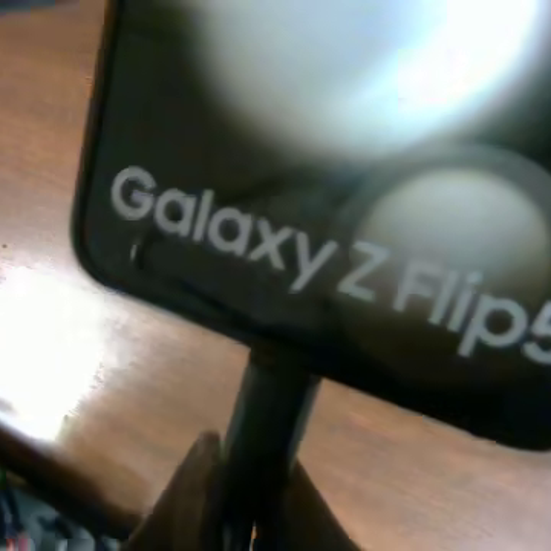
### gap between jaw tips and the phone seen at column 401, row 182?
roughly 62 mm

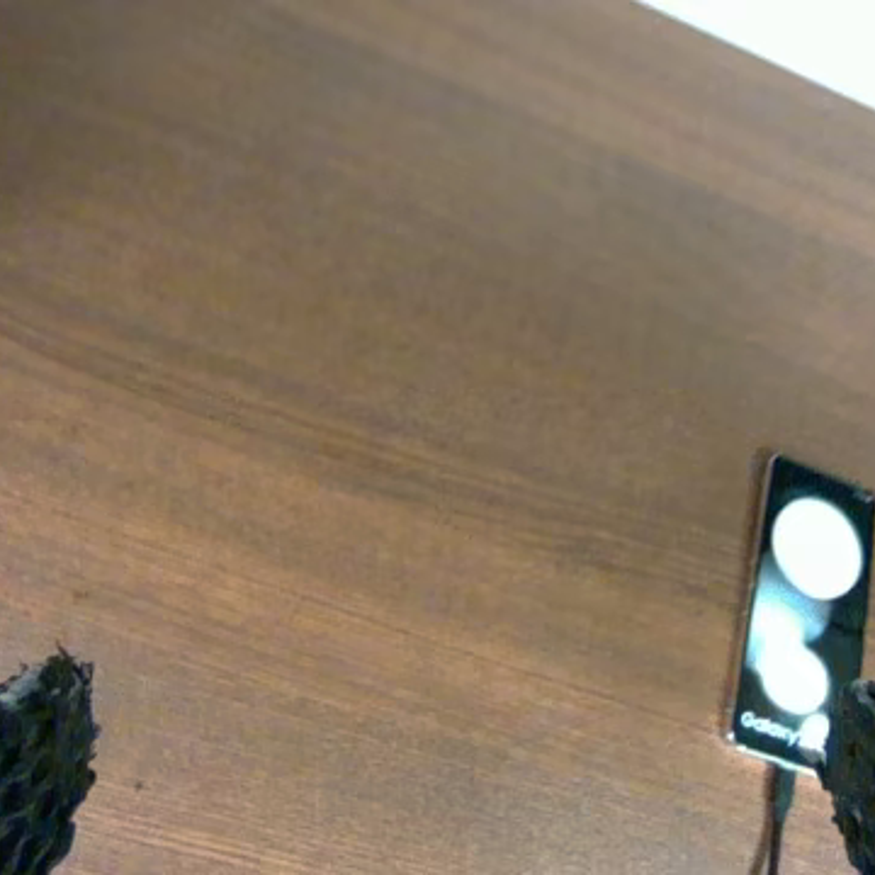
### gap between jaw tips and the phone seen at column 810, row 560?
roughly 391 mm

